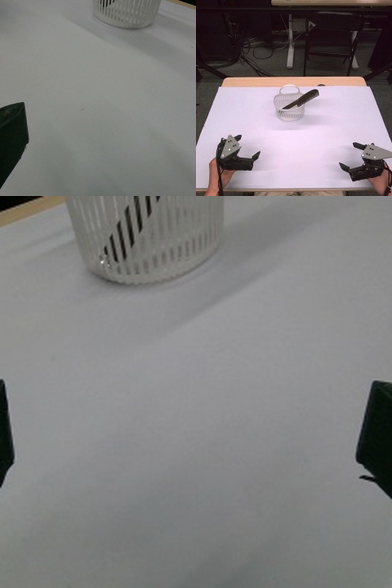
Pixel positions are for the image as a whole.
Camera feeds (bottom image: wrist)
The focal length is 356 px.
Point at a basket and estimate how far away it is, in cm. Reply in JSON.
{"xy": [144, 237], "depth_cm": 25.1}
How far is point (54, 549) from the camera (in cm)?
15.4
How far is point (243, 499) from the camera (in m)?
0.16
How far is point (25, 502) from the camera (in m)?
0.17
